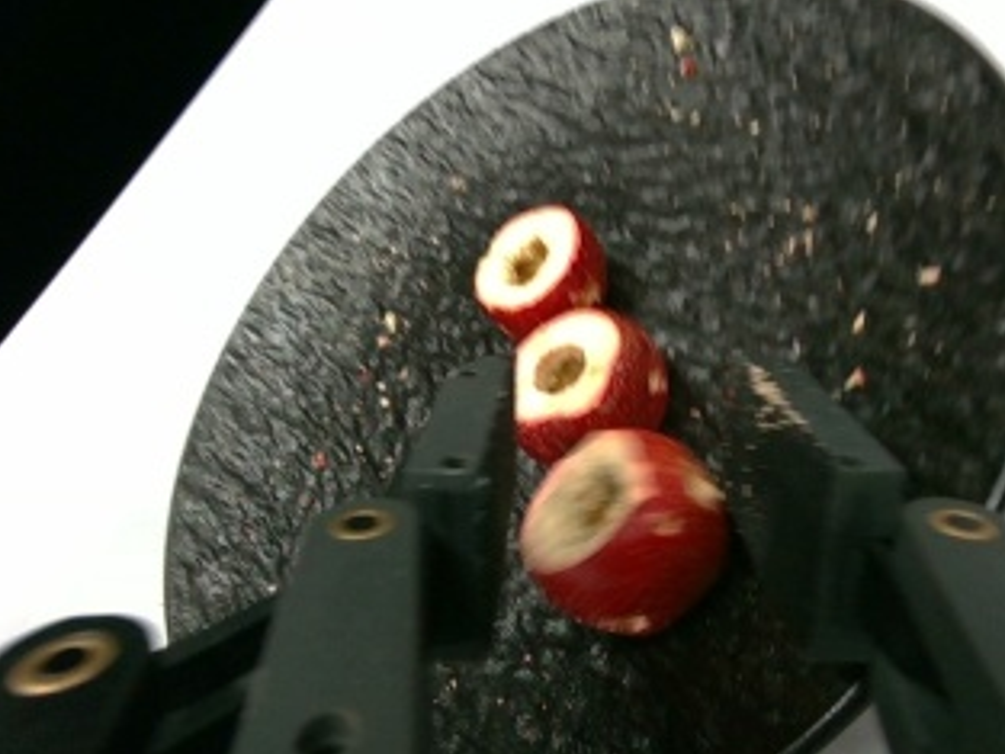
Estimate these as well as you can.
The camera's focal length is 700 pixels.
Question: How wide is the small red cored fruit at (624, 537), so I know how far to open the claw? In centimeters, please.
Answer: 2.6 cm

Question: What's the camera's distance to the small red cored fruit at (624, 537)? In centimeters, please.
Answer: 8.6 cm

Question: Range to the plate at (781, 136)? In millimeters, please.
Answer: 143 mm

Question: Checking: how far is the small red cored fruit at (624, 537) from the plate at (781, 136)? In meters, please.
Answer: 0.096 m

